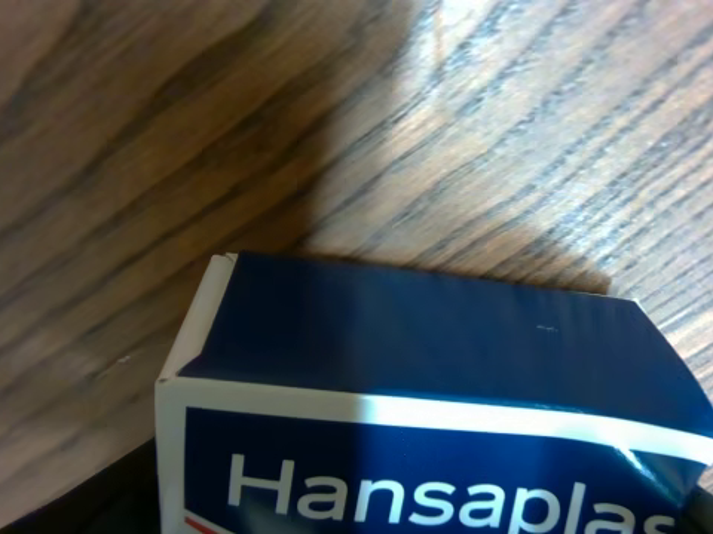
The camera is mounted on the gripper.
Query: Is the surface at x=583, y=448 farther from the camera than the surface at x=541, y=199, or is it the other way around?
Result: surface at x=541, y=199
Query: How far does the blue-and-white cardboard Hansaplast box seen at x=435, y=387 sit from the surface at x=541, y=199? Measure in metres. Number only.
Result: 0.044
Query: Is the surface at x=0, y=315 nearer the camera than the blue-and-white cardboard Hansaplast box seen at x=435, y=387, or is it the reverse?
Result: blue-and-white cardboard Hansaplast box seen at x=435, y=387
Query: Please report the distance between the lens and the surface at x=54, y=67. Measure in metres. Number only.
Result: 0.067
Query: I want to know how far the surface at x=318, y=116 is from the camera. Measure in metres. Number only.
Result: 0.073
